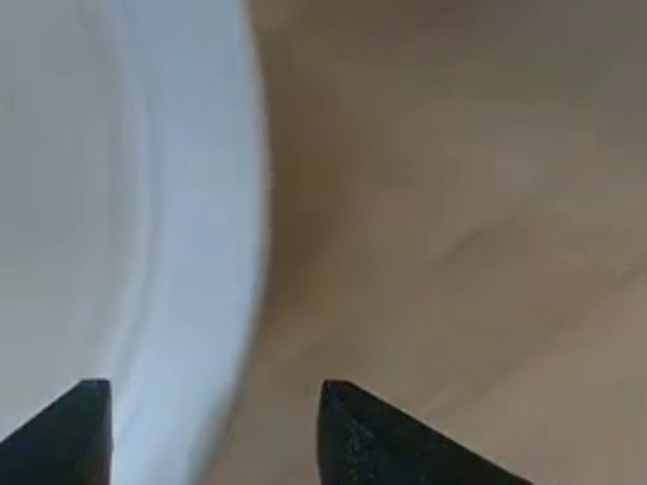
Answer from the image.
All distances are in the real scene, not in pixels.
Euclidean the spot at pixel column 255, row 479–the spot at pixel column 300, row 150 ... 61 mm
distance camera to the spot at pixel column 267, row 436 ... 141 mm
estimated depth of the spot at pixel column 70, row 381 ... 134 mm
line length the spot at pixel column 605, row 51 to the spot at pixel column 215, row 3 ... 60 mm
